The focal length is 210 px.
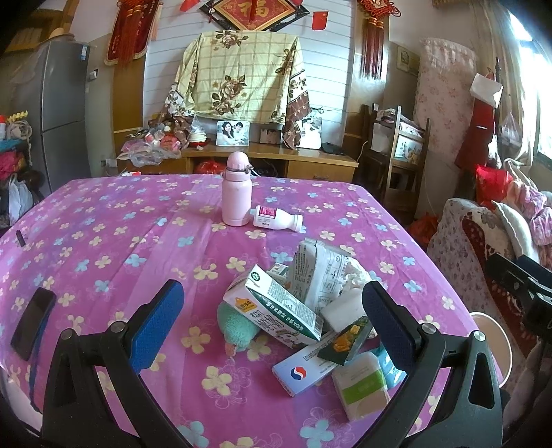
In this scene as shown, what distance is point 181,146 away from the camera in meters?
1.336

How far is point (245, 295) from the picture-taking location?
0.689ft

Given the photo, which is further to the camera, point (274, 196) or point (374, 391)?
point (274, 196)

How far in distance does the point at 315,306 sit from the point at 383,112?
1656mm

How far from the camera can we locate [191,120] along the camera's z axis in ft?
4.476

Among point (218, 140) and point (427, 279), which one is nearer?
point (427, 279)

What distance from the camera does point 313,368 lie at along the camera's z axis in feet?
0.677

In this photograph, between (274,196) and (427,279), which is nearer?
(427,279)

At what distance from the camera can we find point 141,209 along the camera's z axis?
52.7cm

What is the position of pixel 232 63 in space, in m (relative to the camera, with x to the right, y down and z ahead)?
(-0.301, -1.182, 1.203)

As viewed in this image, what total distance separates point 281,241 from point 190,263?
7.78 inches

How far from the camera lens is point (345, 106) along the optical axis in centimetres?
155.4

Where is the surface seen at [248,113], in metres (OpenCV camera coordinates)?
(-0.187, -0.846, 1.454)

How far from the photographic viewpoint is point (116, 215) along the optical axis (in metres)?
0.482

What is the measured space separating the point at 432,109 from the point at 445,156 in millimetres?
419

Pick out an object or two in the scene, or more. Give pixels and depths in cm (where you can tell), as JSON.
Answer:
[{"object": "milk carton", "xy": [276, 306], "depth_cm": 21.4}, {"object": "phone", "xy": [32, 322]}, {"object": "flat medicine box", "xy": [303, 369], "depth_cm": 20.5}, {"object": "knitted toy", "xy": [238, 327], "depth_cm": 22.2}, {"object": "standing pouch", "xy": [321, 272], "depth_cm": 27.4}, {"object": "small bottle", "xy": [278, 219], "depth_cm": 47.2}]

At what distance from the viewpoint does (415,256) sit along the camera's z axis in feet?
1.465

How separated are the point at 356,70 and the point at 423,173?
1036mm
